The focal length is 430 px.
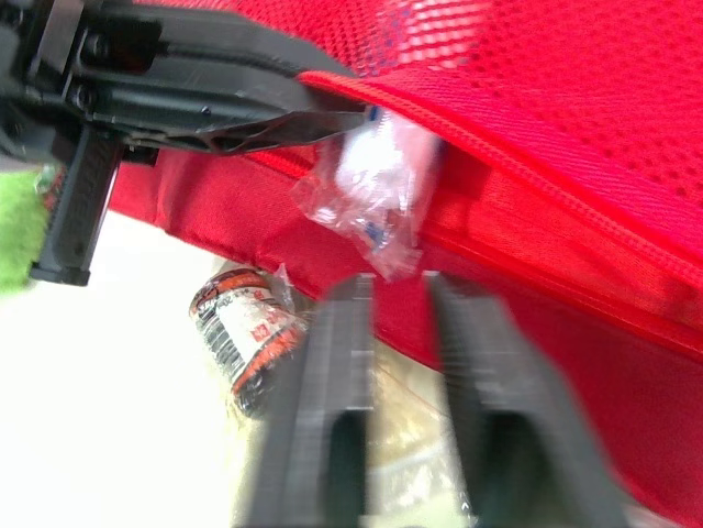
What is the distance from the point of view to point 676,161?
3.62 inches

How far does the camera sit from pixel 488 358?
0.213 ft

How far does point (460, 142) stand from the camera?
0.268 feet

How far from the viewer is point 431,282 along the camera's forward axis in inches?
3.77

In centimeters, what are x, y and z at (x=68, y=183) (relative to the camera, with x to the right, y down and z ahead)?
(-8.2, -2.3, 12.0)

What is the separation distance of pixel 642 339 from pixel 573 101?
0.059 m

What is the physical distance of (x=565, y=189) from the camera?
7.8cm

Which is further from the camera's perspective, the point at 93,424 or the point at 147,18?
the point at 93,424

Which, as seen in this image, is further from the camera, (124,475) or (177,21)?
(124,475)

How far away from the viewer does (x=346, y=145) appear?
0.115 metres

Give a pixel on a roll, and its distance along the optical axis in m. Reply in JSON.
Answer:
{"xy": [246, 331], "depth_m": 0.117}

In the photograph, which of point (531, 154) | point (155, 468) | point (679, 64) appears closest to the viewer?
point (531, 154)

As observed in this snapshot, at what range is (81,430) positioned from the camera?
15.6 cm

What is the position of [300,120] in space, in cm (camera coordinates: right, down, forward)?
(-1.4, -3.6, 10.6)

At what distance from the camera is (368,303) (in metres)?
0.079

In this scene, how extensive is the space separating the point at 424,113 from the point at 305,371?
0.055 m

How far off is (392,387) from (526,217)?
0.058 m

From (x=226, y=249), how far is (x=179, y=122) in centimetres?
4.9
